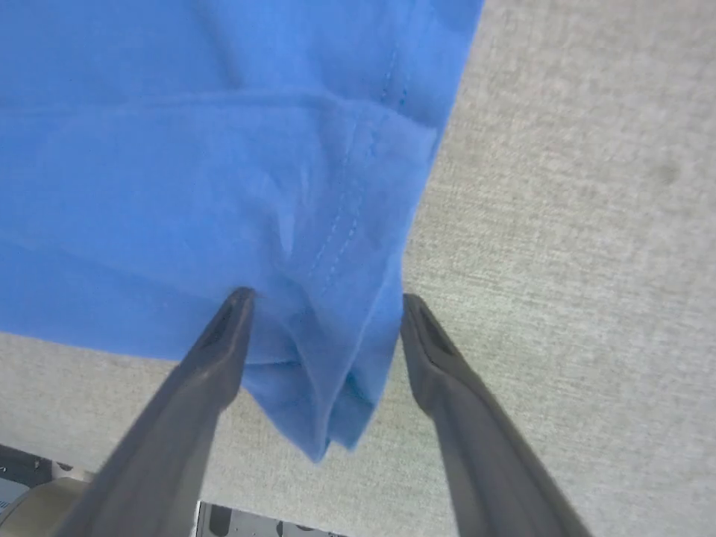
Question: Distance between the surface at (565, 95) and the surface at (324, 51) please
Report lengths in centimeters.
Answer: about 6.3 cm

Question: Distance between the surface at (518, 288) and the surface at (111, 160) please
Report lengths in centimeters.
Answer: about 12.2 cm

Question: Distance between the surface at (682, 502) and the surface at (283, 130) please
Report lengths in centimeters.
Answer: about 17.5 cm

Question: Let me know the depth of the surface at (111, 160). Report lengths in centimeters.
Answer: about 9.5 cm

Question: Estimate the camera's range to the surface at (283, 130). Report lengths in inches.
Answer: about 3.5 in

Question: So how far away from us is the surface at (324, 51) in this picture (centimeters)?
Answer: about 9.1 cm

